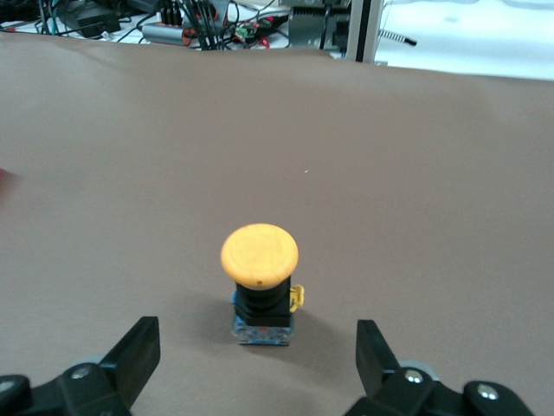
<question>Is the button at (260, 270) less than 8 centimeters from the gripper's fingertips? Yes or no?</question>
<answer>yes</answer>
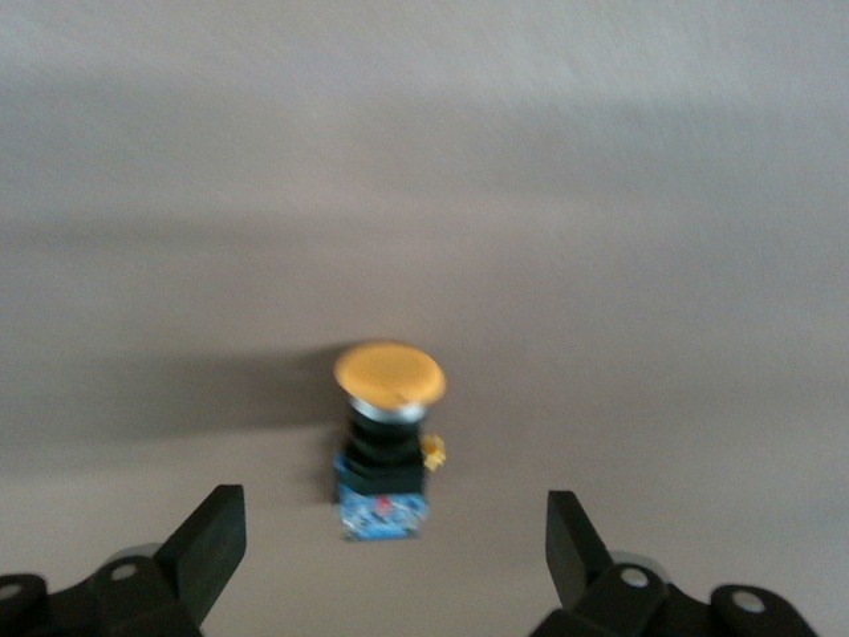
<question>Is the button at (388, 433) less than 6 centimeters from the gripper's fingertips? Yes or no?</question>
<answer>yes</answer>
